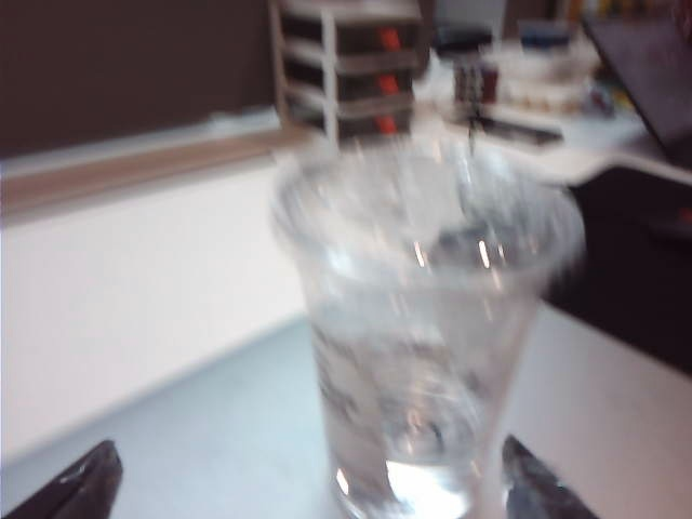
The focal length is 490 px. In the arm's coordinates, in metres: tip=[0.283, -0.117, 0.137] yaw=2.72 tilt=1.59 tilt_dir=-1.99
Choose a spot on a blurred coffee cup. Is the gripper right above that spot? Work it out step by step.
Blurred coffee cup: pixel (422, 324)
Where the gripper would land: below the picture
Error right in the picture ≈ 0.026 m
Error up in the picture ≈ 0.044 m
Picture right, in the arm's axes = (cos(yaw), sin(yaw)) = (cos(2.72), sin(2.72)) = (-0.912, 0.409)
Picture up, in the arm's axes = (-sin(yaw), cos(yaw)) = (-0.409, -0.912)
Move = error right · picture right + error up · picture up = 0.026 · (-0.912, 0.409) + 0.044 · (-0.409, -0.912) = (-0.042, -0.029) m
Target = tip + move = (0.283, -0.117) + (-0.042, -0.029) = (0.241, -0.146) m
Distance to move = √((-0.042)² + (-0.029)²) = 0.051 m
Lined up (within 0.02 m)? 0.051 ≥ 0.02, so no
